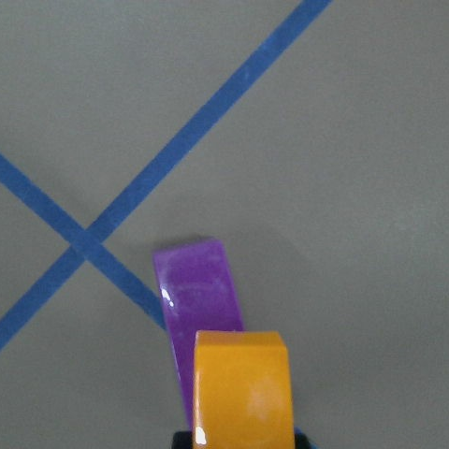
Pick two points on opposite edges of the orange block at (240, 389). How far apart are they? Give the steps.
Physical size: about 3.1 cm
Edges: (194, 389), (290, 389)
Apparent size = 290 - 194 = 96 px
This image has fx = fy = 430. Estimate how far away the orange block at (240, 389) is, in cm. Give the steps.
Depth = focal length * physical size / apparent size = 430 * 3.1 / 96 = 13.9 cm
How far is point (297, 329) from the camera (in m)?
0.209
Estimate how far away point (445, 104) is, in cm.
20.5
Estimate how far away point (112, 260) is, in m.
0.204
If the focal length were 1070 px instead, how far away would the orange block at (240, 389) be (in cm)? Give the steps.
Depth = focal length * physical size / apparent size = 1070 * 3.1 / 96 = 34.6 cm
